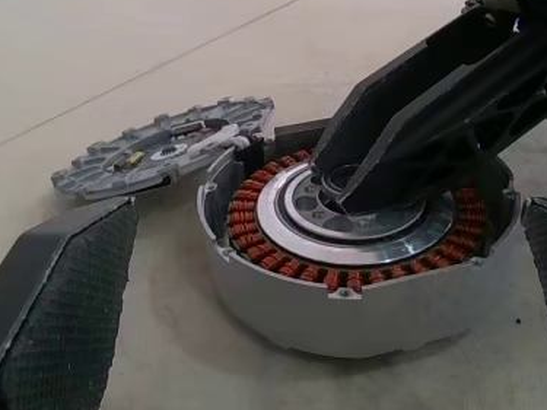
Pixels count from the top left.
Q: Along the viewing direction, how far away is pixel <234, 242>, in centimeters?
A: ~16.9 centimeters
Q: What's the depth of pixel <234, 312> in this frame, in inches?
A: ~6.5 inches
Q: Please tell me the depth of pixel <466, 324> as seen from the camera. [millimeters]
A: ~151 millimeters
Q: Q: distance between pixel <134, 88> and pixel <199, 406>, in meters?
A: ~0.215 meters
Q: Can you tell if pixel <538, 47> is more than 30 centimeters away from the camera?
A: No
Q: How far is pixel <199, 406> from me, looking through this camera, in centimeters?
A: ~14.4 centimeters
